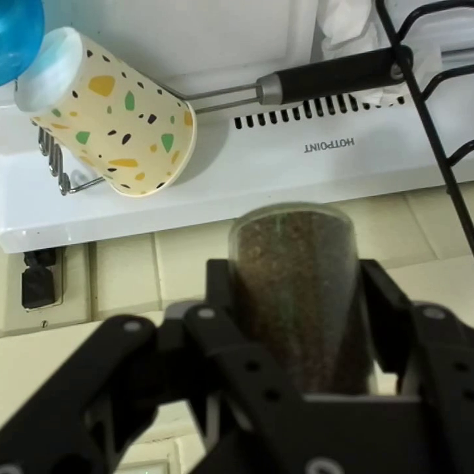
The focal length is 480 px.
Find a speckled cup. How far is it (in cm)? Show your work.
Position in the image: (114, 117)
Opposite edges: (30, 67), (183, 167)
Size in pixels = √((183 − 30)² + (167 − 67)²) = 183 px
Physical size ≈ 12.4 cm
Distance = focal length × physical size / size in pixels = 480 × 12.4 / 183 = 32.5 cm
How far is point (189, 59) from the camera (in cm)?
37.5
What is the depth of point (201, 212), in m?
0.436
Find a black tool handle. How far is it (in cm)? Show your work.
Position in the image: (363, 71)
Opposite edges: (281, 88), (395, 65)
Size in pixels = √((395 − 281)² + (88 − 65)²) = 116 px
Physical size ≈ 9.8 cm
Distance = focal length × physical size / size in pixels = 480 × 9.8 / 116 = 40.6 cm
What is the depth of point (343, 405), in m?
0.094
